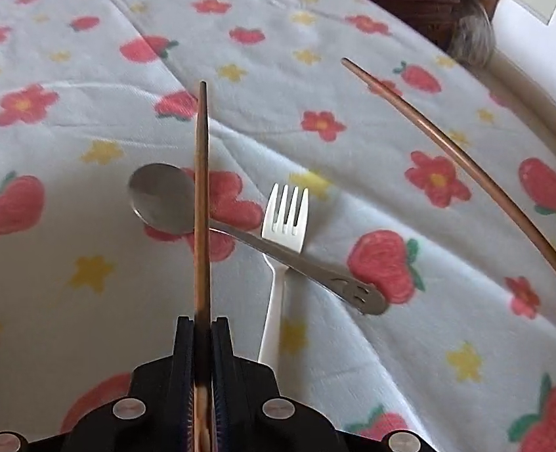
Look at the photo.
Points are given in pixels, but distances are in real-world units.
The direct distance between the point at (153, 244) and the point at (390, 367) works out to 14.9 centimeters.
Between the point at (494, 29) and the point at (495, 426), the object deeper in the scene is the point at (494, 29).
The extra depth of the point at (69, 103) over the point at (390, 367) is 7.5 centimeters.
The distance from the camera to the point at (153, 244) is 22.0 centimeters.
